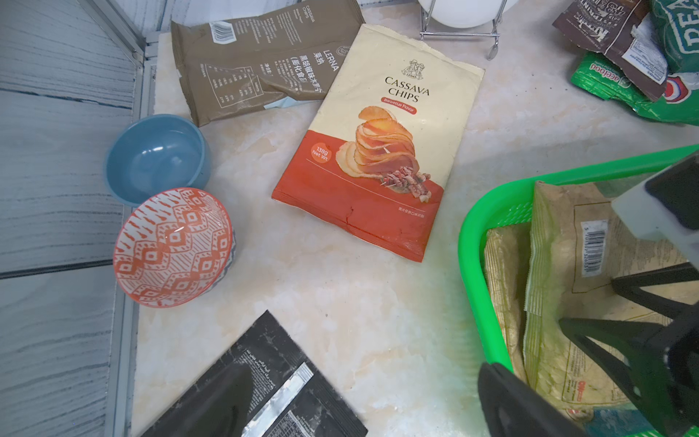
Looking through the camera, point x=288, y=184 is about 0.293 meters away.
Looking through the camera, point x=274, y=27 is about 0.371 meters away.
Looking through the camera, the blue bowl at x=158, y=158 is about 0.312 meters away.
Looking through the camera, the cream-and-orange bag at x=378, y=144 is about 0.313 meters away.
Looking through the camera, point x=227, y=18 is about 0.379 meters away.
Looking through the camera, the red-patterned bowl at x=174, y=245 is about 0.272 meters away.
